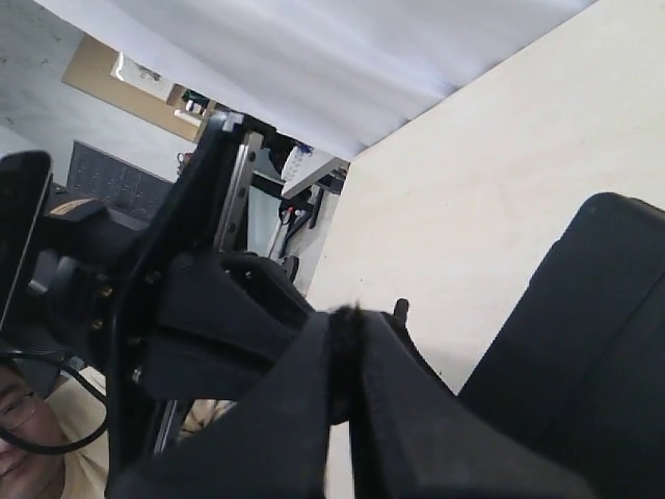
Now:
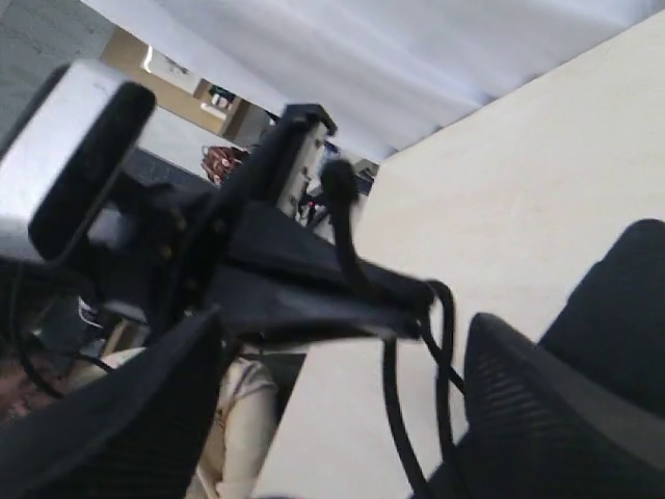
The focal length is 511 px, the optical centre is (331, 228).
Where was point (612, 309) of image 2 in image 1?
[570, 287]
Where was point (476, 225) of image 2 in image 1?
[444, 215]
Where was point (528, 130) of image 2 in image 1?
[491, 117]
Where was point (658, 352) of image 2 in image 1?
[615, 328]
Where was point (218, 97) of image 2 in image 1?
[192, 103]
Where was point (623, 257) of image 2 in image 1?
[580, 234]
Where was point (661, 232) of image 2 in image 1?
[614, 204]
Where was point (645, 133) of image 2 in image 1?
[603, 113]
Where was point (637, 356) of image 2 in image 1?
[595, 333]
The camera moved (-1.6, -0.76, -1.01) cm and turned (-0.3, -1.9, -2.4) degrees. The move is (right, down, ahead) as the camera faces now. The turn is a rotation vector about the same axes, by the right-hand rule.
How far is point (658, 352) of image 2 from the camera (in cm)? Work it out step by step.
Match in image 1: (615, 328)
Lens distortion: small
With the camera's turn undone = (615, 328) rotated by (0.3, 1.9, 2.4) degrees = (633, 339)
Parallax in x = 633 − 658 = -25 px
Pixels from centre = 633 − 331 = 302 px
Depth = (focal length × move right − pixels from centre × move ahead) ÷ parallax = (511 × (-1.6) − 302 × (-1.01)) ÷ (-25) = (-817.6 − (-305.02)) ÷ (-25) = -512.58 ÷ (-25) = 20.5 cm
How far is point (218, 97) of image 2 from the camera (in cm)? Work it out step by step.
Match in image 1: (192, 103)
Lens distortion: small
With the camera's turn undone = (192, 103) rotated by (0.3, 1.9, 2.4) degrees = (215, 96)
Parallax in x = 215 − 218 = -3 px, too small to triangulate
Depth ≈ 362.3 cm
